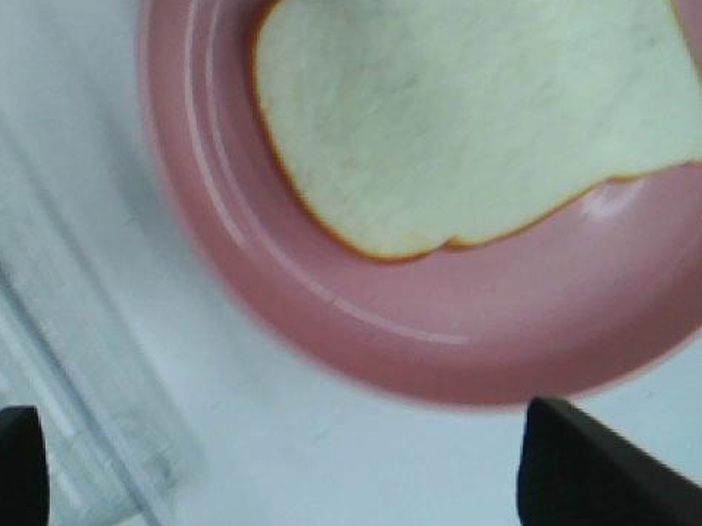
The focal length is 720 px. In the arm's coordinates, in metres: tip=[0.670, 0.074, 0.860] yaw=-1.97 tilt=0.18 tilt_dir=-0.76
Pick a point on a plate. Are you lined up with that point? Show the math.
Plate: at (560, 309)
Spot straight below the gripper: (254, 298)
Offset right in the picture ≈ 0.107 m
Offset up in the picture ≈ -0.008 m
Picture right, in the arm's axes = (cos(yaw), sin(yaw)) = (cos(-1.97), sin(-1.97)) = (-0.389, -0.921)
Picture up, in the arm's axes = (-sin(yaw), cos(yaw)) = (0.921, -0.389)
Move = offset right * picture right + offset up * picture up = 0.107 * (-0.389, -0.921) + (-0.008) * (0.921, -0.389) = (-0.049, -0.095) m
Target = tip + move = (0.670, 0.074) + (-0.049, -0.095) = (0.621, -0.021) m
Length of the move = sqrt((-0.049)^2 + (-0.095)^2) = 0.107 m
Lined up (within 0.02 m)? 0.107 >= 0.02, so no
